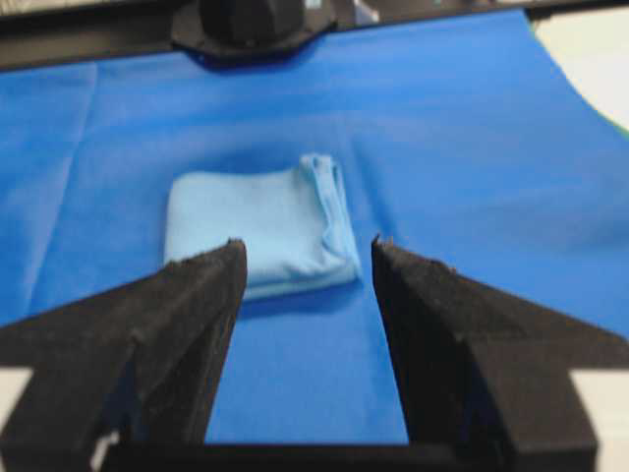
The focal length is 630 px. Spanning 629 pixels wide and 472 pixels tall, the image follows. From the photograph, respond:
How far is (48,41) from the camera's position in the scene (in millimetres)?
847

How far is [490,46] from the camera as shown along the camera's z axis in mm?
732

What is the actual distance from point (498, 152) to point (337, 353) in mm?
269

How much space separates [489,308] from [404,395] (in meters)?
0.04

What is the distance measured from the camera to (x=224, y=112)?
0.68m

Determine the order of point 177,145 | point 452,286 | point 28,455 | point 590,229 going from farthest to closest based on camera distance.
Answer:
point 177,145
point 590,229
point 452,286
point 28,455

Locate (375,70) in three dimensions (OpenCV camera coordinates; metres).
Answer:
(0.083, -0.185, 0.714)

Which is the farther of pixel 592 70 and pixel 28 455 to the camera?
pixel 592 70

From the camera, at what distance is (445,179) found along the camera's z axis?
0.56 meters

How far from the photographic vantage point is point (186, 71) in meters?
0.75

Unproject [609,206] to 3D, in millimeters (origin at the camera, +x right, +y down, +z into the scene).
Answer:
(253, -21, 513)

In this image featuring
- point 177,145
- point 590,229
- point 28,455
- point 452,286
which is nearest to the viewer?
point 28,455

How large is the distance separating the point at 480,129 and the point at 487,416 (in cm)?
55.8

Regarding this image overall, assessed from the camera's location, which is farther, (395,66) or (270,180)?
(395,66)

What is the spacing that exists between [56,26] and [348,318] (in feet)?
2.23

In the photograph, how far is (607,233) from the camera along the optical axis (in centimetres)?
49.0

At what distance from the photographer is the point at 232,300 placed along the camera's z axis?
0.493ft

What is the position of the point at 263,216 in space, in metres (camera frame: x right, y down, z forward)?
(-0.032, -0.012, 0.514)

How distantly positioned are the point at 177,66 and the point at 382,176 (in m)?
0.33

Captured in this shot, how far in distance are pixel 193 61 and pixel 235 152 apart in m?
0.21

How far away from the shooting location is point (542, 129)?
602 millimetres

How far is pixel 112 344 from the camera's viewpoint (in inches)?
3.62
